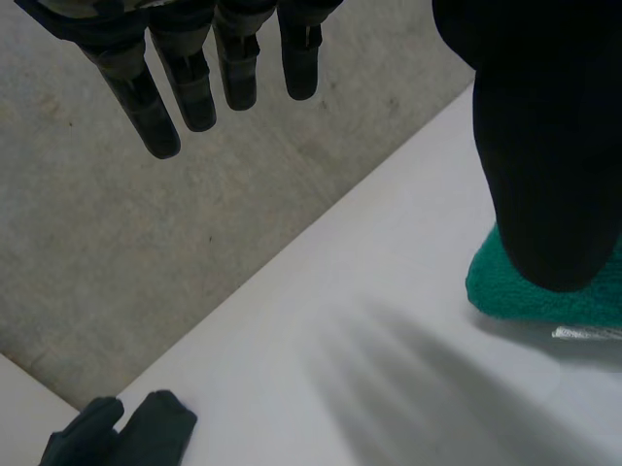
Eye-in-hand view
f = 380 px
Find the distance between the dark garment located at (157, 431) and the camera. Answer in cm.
36.7
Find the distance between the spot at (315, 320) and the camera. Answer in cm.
40.3
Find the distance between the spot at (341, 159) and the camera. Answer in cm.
70.8
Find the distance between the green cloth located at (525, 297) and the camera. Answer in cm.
20.3
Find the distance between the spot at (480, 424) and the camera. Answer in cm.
20.2
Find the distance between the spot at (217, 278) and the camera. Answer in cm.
67.9
